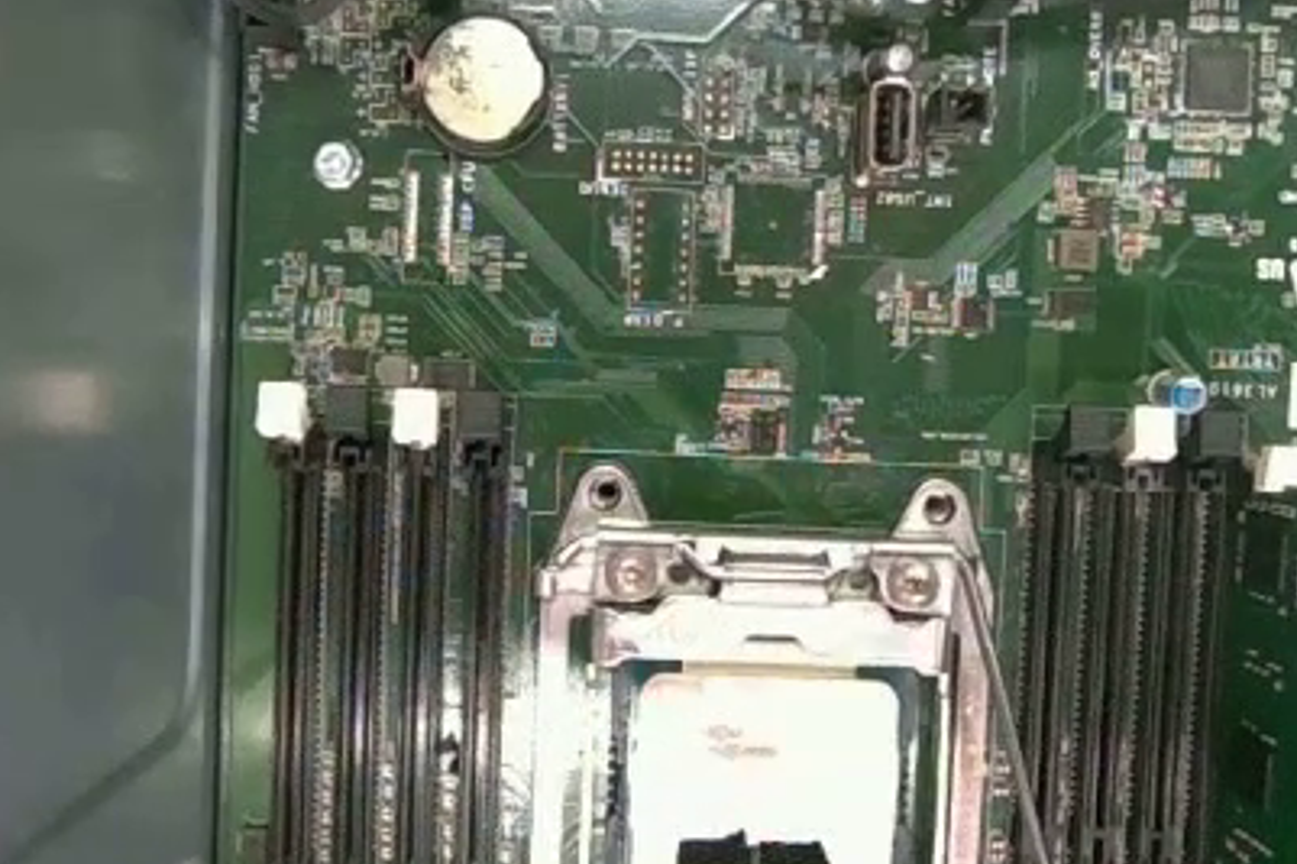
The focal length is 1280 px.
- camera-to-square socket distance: 214 millimetres
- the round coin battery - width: 23 millimetres
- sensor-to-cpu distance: 212 millimetres
